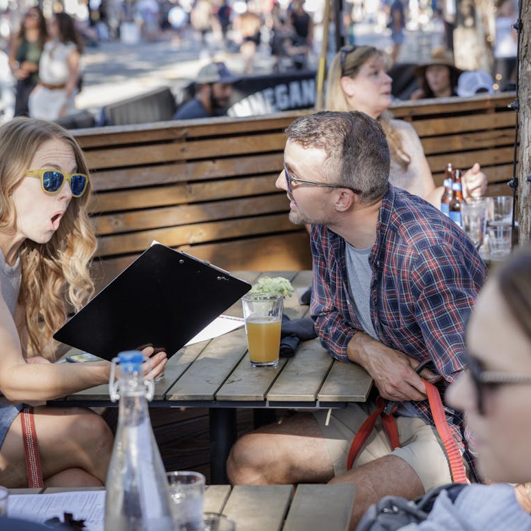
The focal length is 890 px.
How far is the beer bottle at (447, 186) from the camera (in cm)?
442.6
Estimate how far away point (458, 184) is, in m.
4.461
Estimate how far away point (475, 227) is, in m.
4.195
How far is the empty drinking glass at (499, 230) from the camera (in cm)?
415.2
